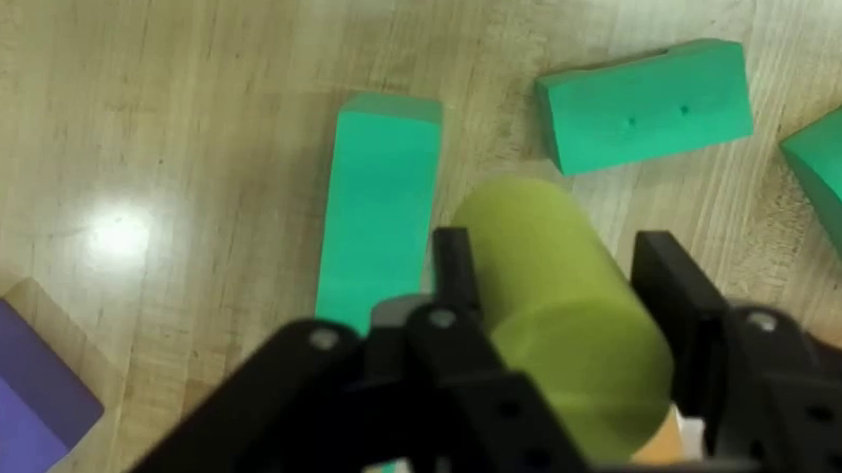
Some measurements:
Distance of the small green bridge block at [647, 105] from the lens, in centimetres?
30 cm
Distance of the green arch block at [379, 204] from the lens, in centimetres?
27 cm
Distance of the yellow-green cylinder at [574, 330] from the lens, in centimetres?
14 cm
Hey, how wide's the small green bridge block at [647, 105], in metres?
0.04 m
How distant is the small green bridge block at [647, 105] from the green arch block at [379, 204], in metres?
0.11 m
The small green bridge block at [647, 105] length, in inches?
3 in
